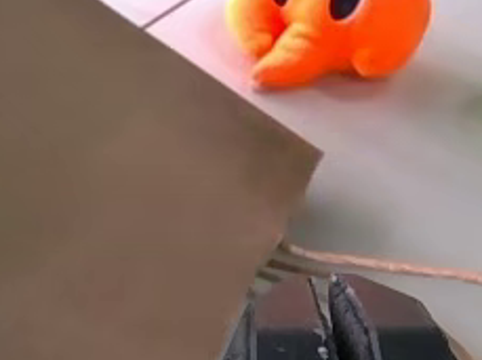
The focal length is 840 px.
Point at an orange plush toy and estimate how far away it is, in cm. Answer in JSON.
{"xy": [314, 13], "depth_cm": 38.4}
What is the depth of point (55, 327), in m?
0.239
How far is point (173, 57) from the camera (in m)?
0.335
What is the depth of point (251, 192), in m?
0.307
